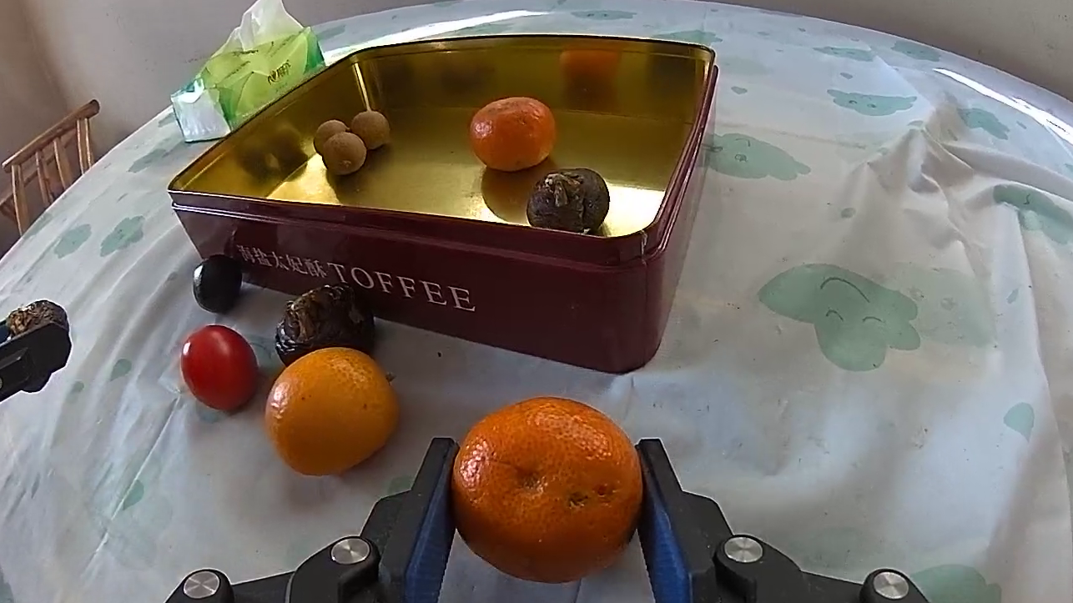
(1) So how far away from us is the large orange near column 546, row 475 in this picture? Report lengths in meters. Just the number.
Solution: 0.097
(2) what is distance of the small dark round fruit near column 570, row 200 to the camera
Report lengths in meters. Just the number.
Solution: 0.194
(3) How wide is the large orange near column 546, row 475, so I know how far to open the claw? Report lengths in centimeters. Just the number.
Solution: 3.9
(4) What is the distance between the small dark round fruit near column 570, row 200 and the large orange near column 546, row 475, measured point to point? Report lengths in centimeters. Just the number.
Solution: 12.4
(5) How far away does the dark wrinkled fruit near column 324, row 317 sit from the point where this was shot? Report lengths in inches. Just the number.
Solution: 6.3
